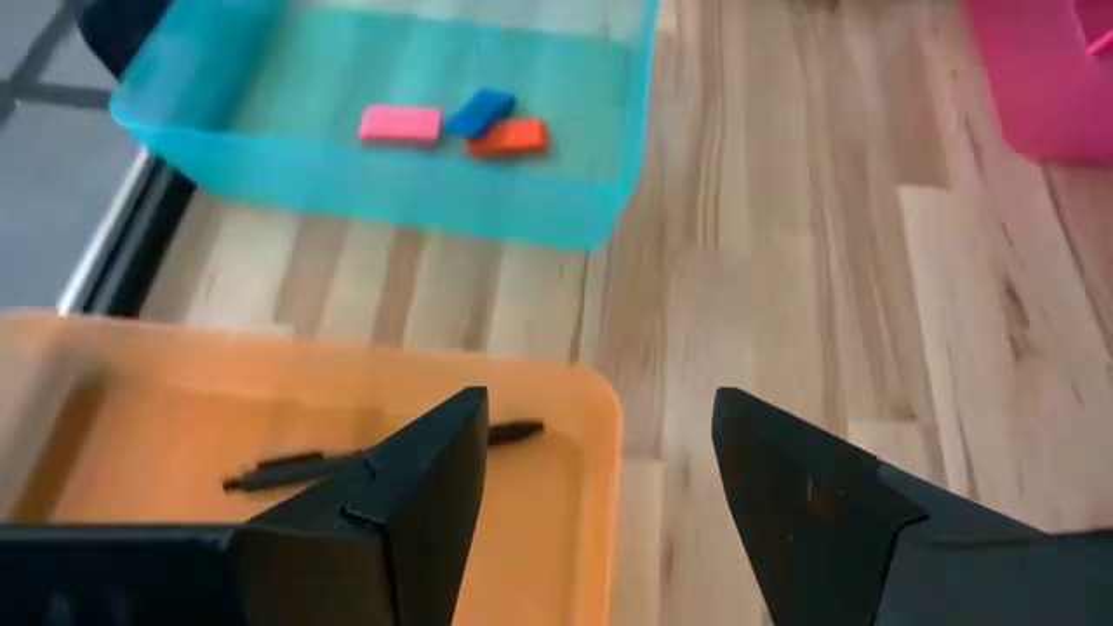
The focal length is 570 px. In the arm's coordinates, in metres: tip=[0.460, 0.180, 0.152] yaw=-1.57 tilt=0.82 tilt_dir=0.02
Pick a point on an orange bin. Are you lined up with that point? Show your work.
Orange bin: at (574, 505)
Spot straight below the gripper: (594, 523)
Offset right in the picture ≈ -0.009 m
Offset up in the picture ≈ 0.007 m
Picture right, in the arm's axes = (cos(yaw), sin(yaw)) = (cos(-1.57), sin(-1.57)) = (0.001, -1.000)
Picture up, in the arm's axes = (-sin(yaw), cos(yaw)) = (1.000, 0.001)
Move = offset right × picture right + offset up × picture up = -0.009 × (0.001, -1.000) + 0.007 × (1.000, 0.001) = (0.007, 0.009) m
Target = tip + move = (0.460, 0.180) + (0.007, 0.009) = (0.467, 0.189) m
Length of the move = √(0.007² + 0.009²) = 0.011 m
Lined up (within 0.02 m)? 0.011 < 0.02, so yes
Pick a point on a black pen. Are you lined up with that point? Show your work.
Black pen: at (303, 470)
Spot straight below the gripper: (594, 523)
Offset right in the picture ≈ -0.134 m
Offset up in the picture ≈ 0.022 m
Picture right, in the arm's axes = (cos(yaw), sin(yaw)) = (cos(-1.57), sin(-1.57)) = (0.001, -1.000)
Picture up, in the arm's axes = (-sin(yaw), cos(yaw)) = (1.000, 0.001)
Move = offset right × picture right + offset up × picture up = -0.134 × (0.001, -1.000) + 0.022 × (1.000, 0.001) = (0.022, 0.134) m
Target = tip + move = (0.460, 0.180) + (0.022, 0.134) = (0.482, 0.314) m
Length of the move = √(0.022² + 0.134²) = 0.136 m
Lined up (within 0.02 m)? 0.136 ≥ 0.02, so no
